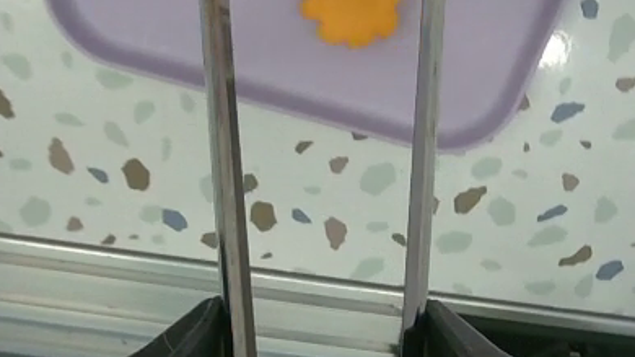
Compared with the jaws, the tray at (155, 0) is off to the left.
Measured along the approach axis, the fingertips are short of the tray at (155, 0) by 19 centimetres.
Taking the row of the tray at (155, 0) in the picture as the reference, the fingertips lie below it.
